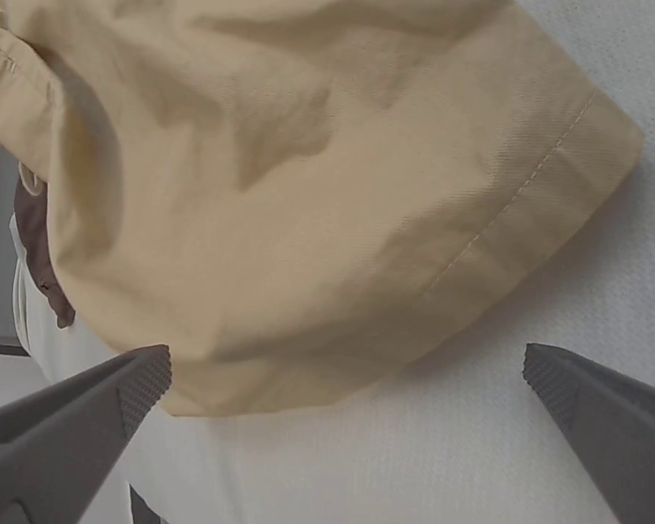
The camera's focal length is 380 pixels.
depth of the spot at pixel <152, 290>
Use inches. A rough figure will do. Roughly 6 in from the viewpoint.
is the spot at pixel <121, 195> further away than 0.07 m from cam Yes
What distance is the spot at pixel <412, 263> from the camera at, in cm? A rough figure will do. Around 10 cm.
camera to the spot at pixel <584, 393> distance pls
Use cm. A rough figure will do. Approximately 7 cm.
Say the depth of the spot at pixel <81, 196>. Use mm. I'd estimate 157 mm.
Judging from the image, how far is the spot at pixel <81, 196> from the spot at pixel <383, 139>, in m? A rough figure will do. I'd say 0.14 m.
